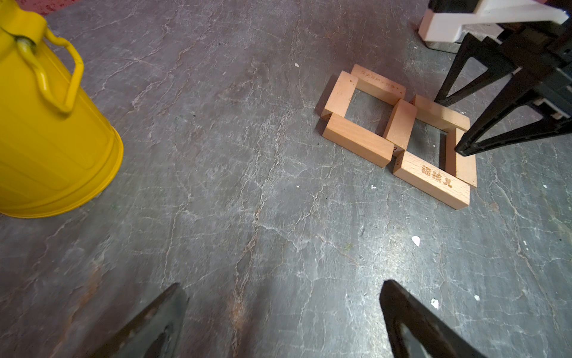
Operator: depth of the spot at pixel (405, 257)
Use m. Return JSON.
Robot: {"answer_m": 0.184}
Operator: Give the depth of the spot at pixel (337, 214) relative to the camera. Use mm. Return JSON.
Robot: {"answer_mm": 192}
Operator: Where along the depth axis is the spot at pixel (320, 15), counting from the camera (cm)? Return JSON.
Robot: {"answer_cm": 34.5}
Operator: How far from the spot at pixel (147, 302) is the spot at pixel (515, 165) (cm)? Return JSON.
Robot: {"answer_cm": 42.8}
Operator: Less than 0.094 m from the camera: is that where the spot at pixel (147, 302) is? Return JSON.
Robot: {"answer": false}
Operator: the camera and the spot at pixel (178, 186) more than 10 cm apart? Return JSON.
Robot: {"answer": true}
